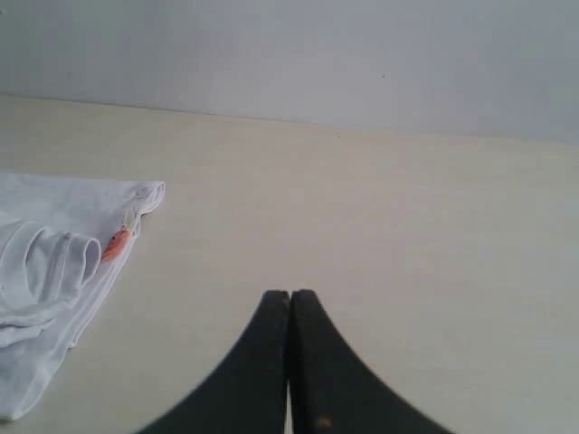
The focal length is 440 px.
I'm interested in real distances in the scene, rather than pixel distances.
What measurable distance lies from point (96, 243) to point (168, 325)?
0.342 feet

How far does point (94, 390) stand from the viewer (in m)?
0.284

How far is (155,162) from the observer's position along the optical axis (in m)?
0.526

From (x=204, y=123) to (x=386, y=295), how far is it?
1.244ft

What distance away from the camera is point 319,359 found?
0.271ft

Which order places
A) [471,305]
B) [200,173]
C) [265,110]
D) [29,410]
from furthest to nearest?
1. [265,110]
2. [200,173]
3. [471,305]
4. [29,410]

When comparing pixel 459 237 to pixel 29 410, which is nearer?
pixel 29 410

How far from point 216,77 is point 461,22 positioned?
336 mm

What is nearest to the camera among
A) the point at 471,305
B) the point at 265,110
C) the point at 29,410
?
the point at 29,410

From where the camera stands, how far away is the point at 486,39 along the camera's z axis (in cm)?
57.1

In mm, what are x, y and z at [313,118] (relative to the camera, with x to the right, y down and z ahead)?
(38, -119, 668)

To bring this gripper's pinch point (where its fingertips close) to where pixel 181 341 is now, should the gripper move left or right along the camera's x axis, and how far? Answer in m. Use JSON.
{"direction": "left", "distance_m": 0.075}

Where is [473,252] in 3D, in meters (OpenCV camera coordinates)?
(0.177, 0.052, 0.429)

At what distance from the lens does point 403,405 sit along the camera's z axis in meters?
0.069

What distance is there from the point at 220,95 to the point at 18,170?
29.0cm

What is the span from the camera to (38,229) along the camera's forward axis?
39.7cm

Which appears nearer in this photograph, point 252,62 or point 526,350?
point 526,350

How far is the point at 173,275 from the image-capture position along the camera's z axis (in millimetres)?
369

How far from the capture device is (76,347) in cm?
30.9

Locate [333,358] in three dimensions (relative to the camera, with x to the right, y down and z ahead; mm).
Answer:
(8, 30, 83)

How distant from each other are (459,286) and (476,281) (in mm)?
19

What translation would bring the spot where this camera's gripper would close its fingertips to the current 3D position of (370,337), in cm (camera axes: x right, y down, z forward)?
(6.2, 7.3, 21.5)

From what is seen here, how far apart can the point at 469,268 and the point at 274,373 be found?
37.4 centimetres

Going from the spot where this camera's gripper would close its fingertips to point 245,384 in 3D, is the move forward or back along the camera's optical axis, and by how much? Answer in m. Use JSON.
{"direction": "back", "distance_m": 0.046}

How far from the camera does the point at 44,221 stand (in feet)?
1.348

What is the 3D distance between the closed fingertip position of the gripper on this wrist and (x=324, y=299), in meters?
0.249
